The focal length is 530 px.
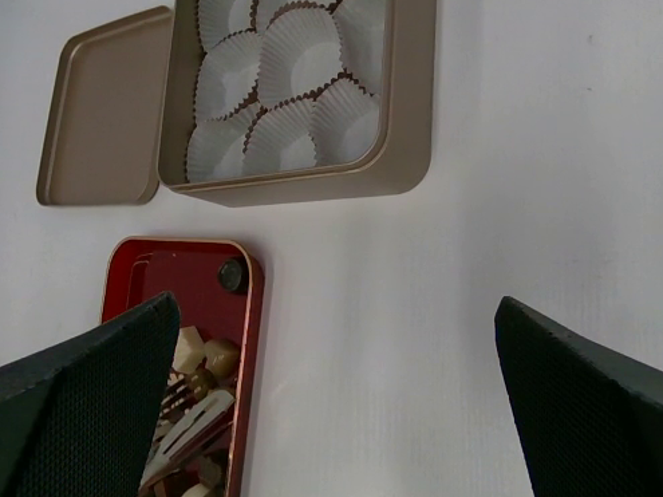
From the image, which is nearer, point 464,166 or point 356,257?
point 464,166

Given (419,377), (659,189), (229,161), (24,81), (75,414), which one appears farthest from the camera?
(24,81)

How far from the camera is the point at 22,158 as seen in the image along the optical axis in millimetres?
605

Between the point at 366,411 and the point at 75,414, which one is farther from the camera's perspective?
the point at 366,411

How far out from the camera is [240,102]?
1.255 feet

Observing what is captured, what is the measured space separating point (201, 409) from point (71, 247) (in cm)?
24.9

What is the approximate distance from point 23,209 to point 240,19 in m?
0.357

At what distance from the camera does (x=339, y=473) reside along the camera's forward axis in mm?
323

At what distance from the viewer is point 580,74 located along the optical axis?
0.275 meters

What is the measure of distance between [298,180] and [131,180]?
23.6cm

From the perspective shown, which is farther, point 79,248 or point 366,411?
point 79,248

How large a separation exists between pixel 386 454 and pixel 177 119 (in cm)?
27.1

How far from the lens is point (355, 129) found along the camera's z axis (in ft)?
1.104

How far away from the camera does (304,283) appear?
1.172ft

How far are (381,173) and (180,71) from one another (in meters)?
0.192

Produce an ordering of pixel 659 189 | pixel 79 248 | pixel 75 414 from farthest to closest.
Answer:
pixel 79 248 > pixel 659 189 > pixel 75 414

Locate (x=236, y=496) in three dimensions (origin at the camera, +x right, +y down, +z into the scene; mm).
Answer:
(-65, 169, 357)

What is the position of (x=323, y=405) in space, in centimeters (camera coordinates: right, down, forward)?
(-0.5, 10.0, 33.6)

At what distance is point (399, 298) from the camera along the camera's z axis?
31.7 centimetres

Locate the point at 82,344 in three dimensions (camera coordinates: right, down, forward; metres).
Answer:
(-0.049, 0.019, 0.105)

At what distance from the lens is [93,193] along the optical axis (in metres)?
0.514

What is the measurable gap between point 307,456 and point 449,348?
0.120 meters

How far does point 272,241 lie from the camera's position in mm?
378
